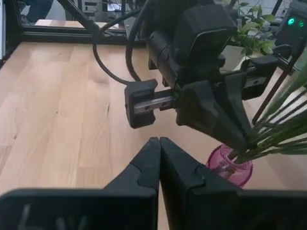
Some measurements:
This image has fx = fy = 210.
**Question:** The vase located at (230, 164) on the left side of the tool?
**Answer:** nope

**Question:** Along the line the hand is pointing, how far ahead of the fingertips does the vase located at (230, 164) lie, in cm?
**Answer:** about 8.4 centimetres

